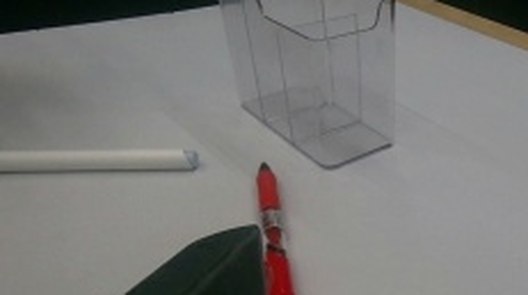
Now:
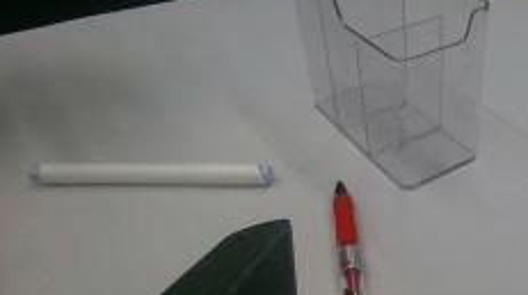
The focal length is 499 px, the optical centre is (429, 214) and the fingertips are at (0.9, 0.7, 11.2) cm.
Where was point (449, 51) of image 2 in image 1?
[362, 36]
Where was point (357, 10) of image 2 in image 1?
[279, 9]
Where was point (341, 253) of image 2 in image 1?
[263, 216]
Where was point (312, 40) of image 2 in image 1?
[237, 43]
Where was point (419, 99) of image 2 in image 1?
[340, 99]
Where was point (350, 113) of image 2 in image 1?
[275, 111]
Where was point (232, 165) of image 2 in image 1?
[156, 150]
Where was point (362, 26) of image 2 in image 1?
[282, 18]
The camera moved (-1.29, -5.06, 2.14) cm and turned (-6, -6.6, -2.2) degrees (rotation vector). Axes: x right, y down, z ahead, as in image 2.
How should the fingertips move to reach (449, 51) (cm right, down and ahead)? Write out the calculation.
Same point in image 1: (362, 36)
Lens distortion: small
Corrected for the turn = (362, 36) rotated by (6, 6.6, 2.2) degrees = (426, -25)
Shift in y = -25 - 51 = -76 px
Pixels from centre = -25 - 214 = -239 px
Depth = (focal length * move down - pixels from centre * move ahead) / shift = (499 * (-5.06) - (-239) * 2.14) / (-76) = (-2524.94 - (-511.46)) / (-76) = -2013.48 / (-76) = 26.5 cm
Right of the camera = (x - centre x) * depth / focal length = (449 - 429) * 26.5 / 499 = 1.1 cm
Down from the camera = (y - centre y) * depth / focal length = (51 - 214) * 26.5 / 499 = -8.7 cm
Offset = (right, down, depth) - fingertips = (1.1, -8.7, 26.5) - (0.9, 0.7, 11.2) = (0.2, -9.4, 15.3) cm
Between the fingers? no
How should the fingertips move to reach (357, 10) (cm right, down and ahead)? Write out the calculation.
Same point in image 1: (279, 9)
Lens distortion: small
Corrected for the turn = (279, 9) rotated by (6, 6.6, 2.2) degrees = (343, -53)
Shift in y = -53 - 10 = -63 px
Pixels from centre = -53 - 214 = -267 px
Depth = (focal length * move down - pixels from centre * move ahead) / shift = (499 * (-5.06) - (-267) * 2.14) / (-63) = (-2524.94 - (-571.38)) / (-63) = -1953.56 / (-63) = 31.0 cm
Right of the camera = (x - centre x) * depth / focal length = (357 - 429) * 31.0 / 499 = -4.5 cm
Down from the camera = (y - centre y) * depth / focal length = (10 - 214) * 31.0 / 499 = -12.7 cm
Offset = (right, down, depth) - fingertips = (-4.5, -12.7, 31.0) - (0.9, 0.7, 11.2) = (-5.4, -13.4, 19.8) cm
Between the fingers? no
